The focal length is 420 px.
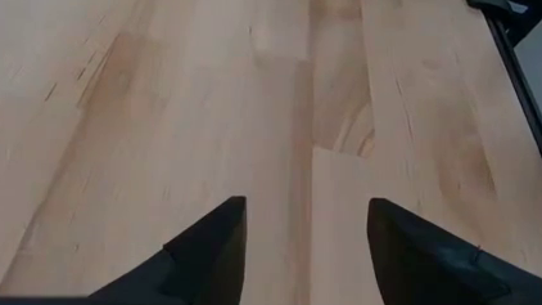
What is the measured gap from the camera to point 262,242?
0.227m

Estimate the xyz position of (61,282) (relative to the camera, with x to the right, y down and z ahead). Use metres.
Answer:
(-0.095, 0.059, 0.188)

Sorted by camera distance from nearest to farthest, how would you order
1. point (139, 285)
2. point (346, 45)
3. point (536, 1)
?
point (139, 285), point (346, 45), point (536, 1)

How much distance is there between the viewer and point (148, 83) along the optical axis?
268 millimetres

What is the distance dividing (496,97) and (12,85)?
376 mm

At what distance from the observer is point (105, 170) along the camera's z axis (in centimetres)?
22.5

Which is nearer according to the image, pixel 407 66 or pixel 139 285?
pixel 139 285

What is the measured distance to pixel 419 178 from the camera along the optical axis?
0.286 m

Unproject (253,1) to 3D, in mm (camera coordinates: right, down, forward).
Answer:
(-15, -127, 350)

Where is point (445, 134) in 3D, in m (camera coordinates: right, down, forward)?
(0.135, -0.014, 0.320)

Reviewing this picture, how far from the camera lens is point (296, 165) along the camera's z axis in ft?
0.863

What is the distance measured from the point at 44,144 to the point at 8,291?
0.257ft

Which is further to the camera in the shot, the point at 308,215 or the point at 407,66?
the point at 407,66

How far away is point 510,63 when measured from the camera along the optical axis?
407 mm

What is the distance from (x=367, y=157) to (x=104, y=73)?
181 millimetres

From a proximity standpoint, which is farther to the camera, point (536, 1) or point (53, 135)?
point (536, 1)

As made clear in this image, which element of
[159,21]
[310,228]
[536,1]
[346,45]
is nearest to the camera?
[310,228]

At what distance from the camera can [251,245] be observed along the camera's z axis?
0.224m

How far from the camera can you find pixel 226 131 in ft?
0.863

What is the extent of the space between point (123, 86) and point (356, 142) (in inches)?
6.22

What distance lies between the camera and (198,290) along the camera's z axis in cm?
6.2

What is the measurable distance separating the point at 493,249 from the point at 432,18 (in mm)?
249

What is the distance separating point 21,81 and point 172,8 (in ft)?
0.405
